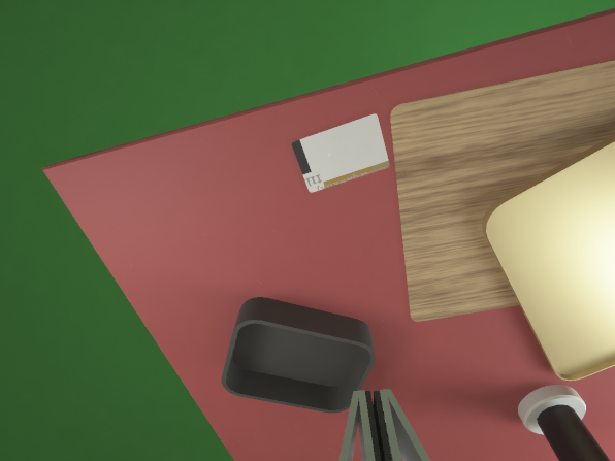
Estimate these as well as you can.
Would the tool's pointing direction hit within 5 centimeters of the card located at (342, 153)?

yes

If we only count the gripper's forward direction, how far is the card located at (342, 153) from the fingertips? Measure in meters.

approximately 0.261 meters

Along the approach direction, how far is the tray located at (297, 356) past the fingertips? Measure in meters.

approximately 0.261 meters

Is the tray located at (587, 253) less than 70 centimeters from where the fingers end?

yes

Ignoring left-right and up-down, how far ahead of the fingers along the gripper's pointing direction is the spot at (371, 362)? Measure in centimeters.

approximately 22.2 centimeters

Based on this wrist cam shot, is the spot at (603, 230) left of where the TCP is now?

no

